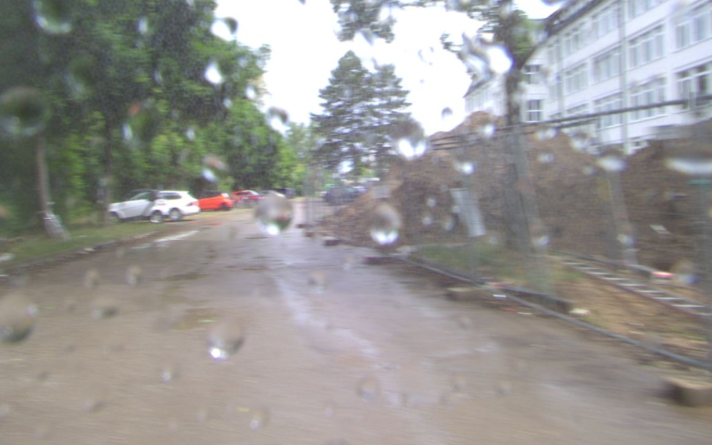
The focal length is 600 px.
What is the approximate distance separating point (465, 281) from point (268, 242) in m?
7.99

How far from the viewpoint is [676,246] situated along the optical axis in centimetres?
922

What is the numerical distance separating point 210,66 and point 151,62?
9.66ft

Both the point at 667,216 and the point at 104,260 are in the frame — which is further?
the point at 104,260

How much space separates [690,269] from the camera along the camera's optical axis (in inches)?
341

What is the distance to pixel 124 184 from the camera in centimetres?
3482

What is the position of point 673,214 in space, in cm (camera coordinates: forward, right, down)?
(997, 508, -14)

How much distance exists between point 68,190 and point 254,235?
1205 cm

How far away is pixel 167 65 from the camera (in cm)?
1634

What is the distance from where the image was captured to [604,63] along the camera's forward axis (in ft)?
181

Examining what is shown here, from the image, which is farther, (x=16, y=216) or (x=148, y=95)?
(x=148, y=95)

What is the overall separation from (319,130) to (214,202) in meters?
29.7

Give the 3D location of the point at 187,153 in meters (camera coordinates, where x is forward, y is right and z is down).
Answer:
(37.94, -10.90, -4.29)

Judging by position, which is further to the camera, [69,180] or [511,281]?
[69,180]

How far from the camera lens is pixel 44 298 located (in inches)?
311

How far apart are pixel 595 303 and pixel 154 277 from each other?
666cm

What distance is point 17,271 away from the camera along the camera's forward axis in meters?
10.3

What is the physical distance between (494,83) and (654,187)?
68.0 m

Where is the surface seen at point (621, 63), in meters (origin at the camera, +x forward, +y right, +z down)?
(51.45, 22.40, -12.95)

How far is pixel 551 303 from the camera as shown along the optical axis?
22.3 feet

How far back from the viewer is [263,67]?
22457mm

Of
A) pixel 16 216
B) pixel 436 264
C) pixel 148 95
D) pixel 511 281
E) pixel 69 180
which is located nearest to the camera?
pixel 511 281

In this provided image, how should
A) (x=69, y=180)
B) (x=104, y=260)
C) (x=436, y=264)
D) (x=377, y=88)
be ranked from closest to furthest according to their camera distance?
(x=436, y=264)
(x=104, y=260)
(x=69, y=180)
(x=377, y=88)
